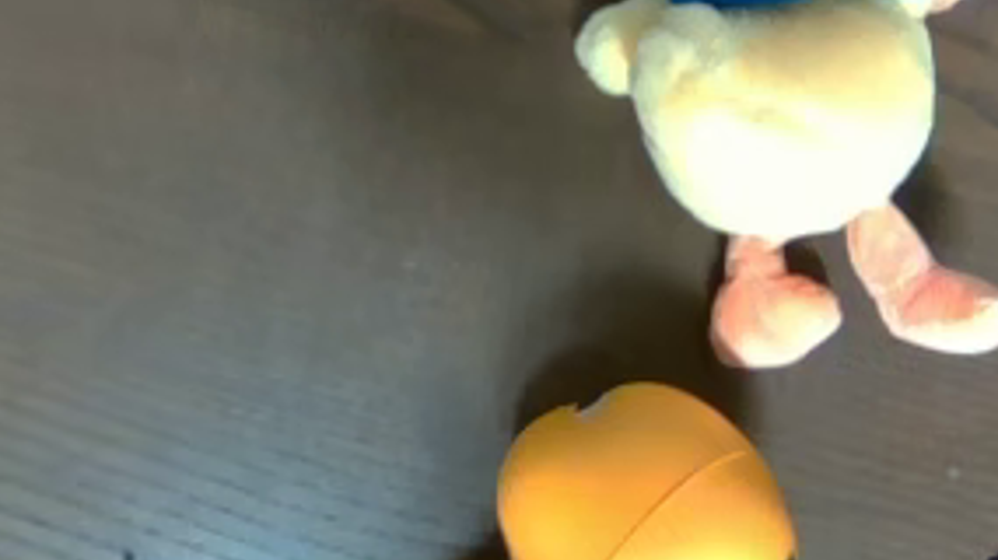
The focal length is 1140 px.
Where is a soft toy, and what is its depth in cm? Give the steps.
Location: (768, 57)
Endpoints: (583, 62), (929, 39)
Size in the image = √((929 - 583)² + (62 - 39)²) = 347 px
Real size ≈ 8.0 cm
Depth = focal length × real size / size in the image = 1140 × 8.0 / 347 = 26.3 cm
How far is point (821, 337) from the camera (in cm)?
28.2
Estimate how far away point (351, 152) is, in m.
0.30
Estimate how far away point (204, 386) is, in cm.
29.6
